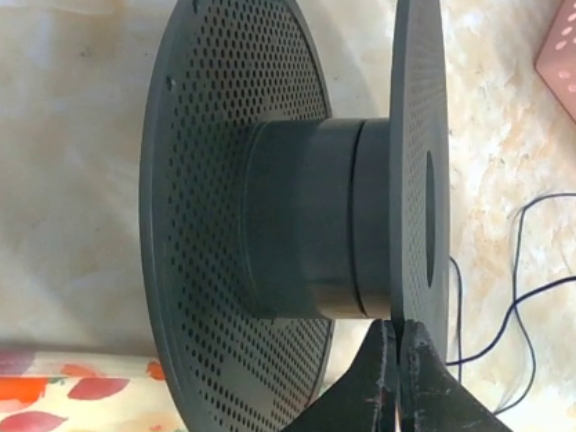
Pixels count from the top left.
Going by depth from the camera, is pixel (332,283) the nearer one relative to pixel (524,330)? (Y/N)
Y.
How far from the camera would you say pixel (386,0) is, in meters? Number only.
0.38
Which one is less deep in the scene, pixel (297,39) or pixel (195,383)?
pixel (195,383)
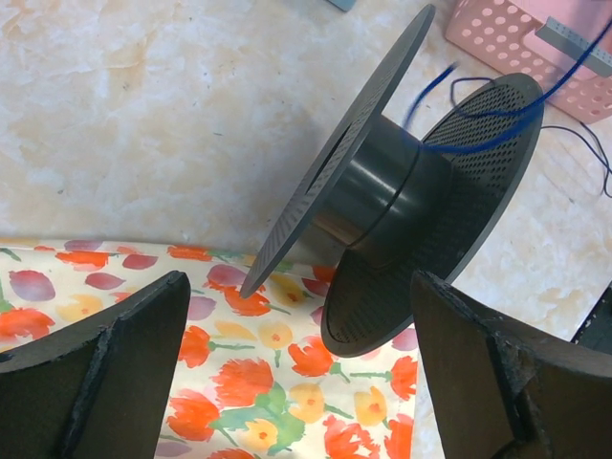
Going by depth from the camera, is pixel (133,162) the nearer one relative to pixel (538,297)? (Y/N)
Y.
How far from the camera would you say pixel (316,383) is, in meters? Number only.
0.31
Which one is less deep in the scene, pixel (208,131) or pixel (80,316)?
pixel (80,316)
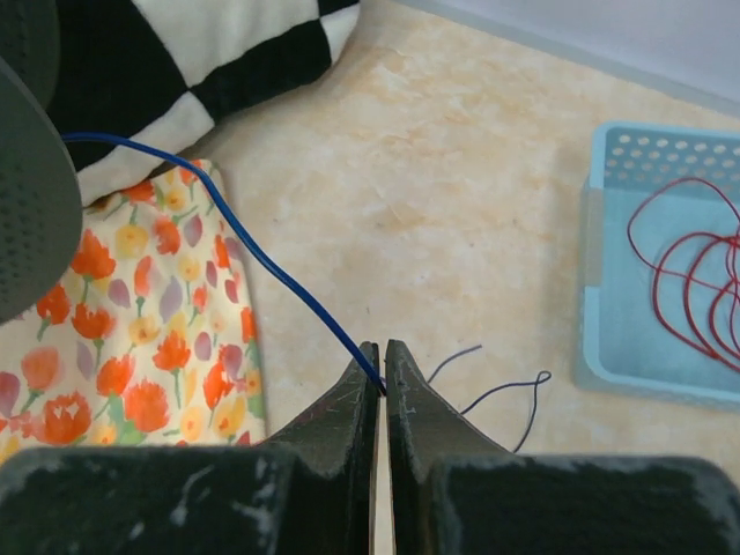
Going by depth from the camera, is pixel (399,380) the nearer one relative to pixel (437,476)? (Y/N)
N.
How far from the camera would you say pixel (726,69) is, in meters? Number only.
0.48
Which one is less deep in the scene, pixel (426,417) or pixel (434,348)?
pixel (426,417)
